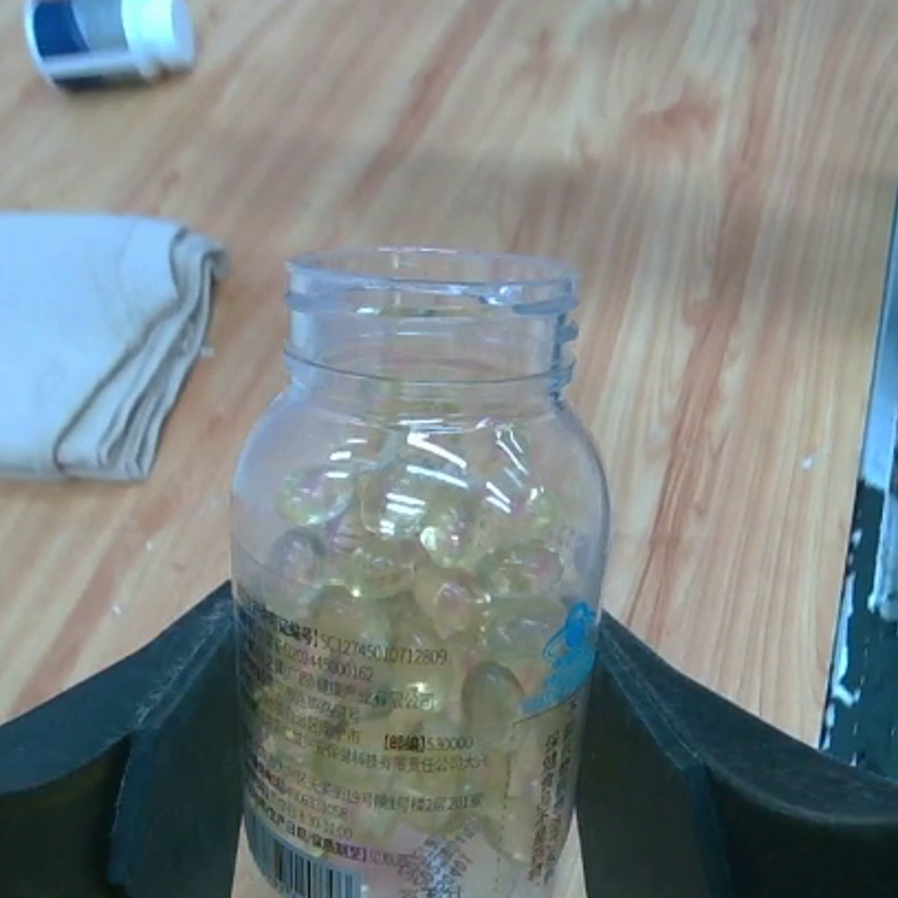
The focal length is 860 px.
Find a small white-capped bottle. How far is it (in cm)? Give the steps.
Pixel: (111, 36)
Opposite edges: (29, 46), (191, 26)
Size in pixels = √((191 − 29)² + (46 − 26)²) = 163 px
Physical size ≈ 9.5 cm
Distance from the camera = focal length × physical size / size in pixels = 860 × 9.5 / 163 = 50.1 cm
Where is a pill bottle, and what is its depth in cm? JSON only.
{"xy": [419, 491], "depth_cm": 10.3}
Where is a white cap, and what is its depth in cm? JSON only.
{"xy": [166, 29], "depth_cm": 50.0}
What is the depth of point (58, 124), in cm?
52.0
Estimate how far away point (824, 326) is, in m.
0.367
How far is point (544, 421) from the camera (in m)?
0.109
